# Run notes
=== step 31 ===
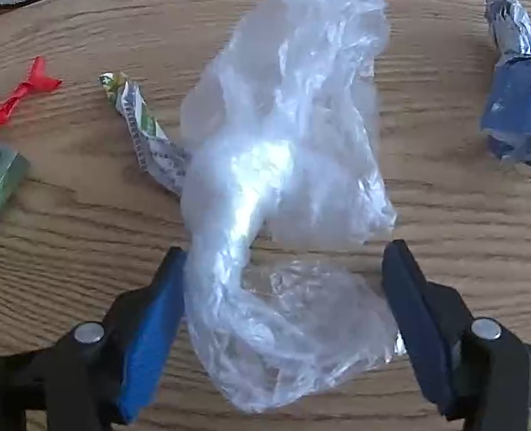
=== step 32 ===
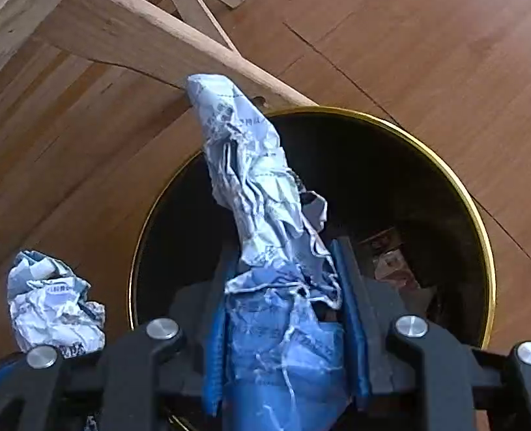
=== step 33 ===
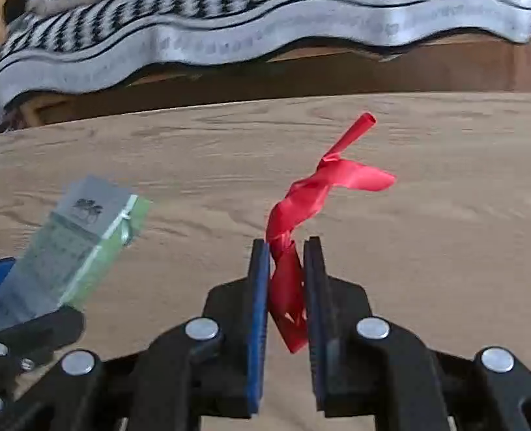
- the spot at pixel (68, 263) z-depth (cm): 17.6
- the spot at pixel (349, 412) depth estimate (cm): 7.3
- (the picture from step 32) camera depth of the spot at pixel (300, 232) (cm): 11.6
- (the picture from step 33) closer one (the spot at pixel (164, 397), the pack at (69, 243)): spot at pixel (164, 397)
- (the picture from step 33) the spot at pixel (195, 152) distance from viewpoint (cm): 47.4
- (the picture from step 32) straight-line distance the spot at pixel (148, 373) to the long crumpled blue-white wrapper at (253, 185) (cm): 6.4
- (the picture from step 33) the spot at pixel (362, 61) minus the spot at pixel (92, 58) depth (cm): 53.3
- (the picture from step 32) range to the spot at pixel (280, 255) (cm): 11.2
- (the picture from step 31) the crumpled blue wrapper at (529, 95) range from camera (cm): 11.4
